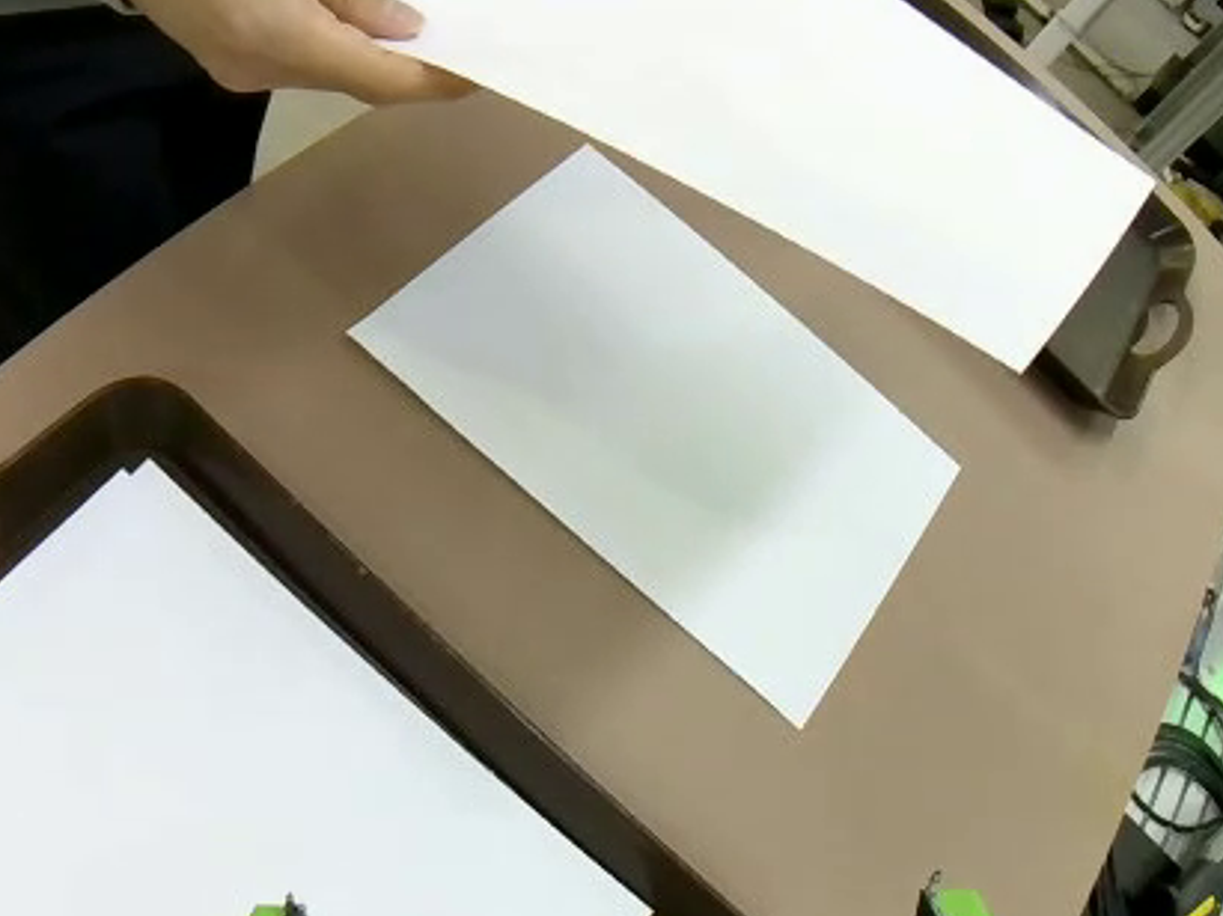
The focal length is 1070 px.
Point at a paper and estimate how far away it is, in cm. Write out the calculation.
Pixel: (584, 340)
Endpoints: (470, 238), (879, 596)
Span in the image = √((879 - 470)² + (596 - 238)²) = 544 px
Real span ≈ 29.1 cm
Distance = focal length · real span / span in the image = 1070 · 29.1 / 544 = 57.2 cm
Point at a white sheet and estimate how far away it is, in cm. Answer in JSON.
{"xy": [144, 750], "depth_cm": 40.2}
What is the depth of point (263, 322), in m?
0.49
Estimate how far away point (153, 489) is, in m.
0.44
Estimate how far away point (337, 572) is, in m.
0.44
